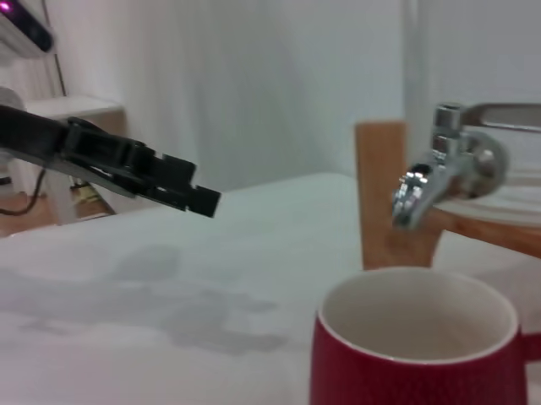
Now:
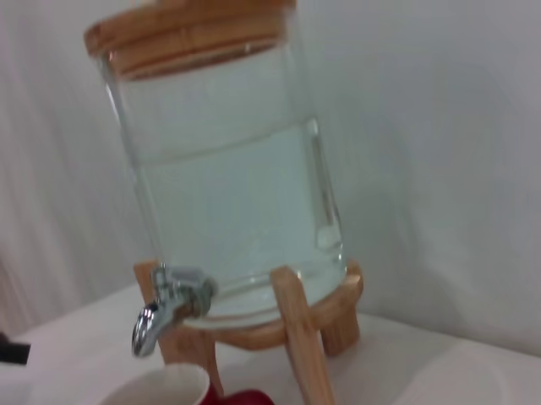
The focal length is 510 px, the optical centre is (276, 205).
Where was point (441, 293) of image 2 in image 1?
out of view
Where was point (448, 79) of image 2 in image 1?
out of view
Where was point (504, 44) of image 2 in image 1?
out of view
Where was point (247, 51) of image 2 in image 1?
out of view
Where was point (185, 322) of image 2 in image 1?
[442, 204]
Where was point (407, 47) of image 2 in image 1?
out of view
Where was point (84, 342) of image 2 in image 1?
[234, 226]
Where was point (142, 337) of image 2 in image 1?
[406, 206]
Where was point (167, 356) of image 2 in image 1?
[368, 252]
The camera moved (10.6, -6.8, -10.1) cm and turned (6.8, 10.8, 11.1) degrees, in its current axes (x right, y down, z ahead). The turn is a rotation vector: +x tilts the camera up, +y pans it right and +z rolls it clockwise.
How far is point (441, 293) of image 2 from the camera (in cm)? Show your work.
Match in image 1: out of view, so can't triangulate
Depth by eye ≈ 49.0 cm
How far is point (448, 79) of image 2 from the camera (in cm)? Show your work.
Match in image 1: out of view, so can't triangulate
Depth by eye ≈ 41.6 cm
